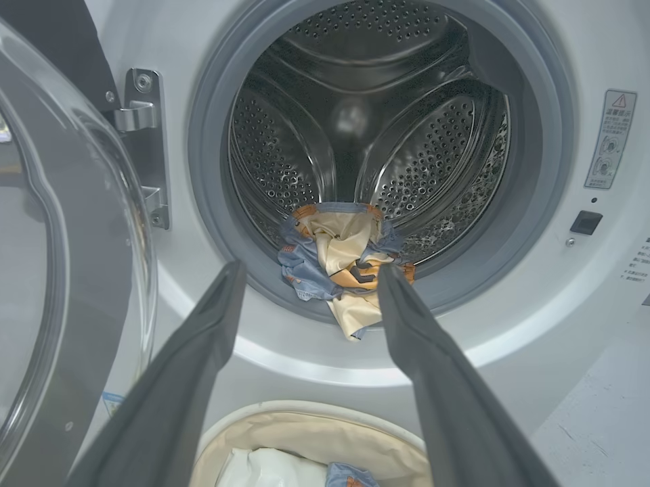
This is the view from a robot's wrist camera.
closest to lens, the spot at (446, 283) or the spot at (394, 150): the spot at (446, 283)
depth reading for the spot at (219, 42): 9 inches
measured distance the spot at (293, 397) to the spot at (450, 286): 9 inches
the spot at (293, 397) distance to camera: 16 inches
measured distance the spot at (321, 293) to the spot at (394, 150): 14 inches
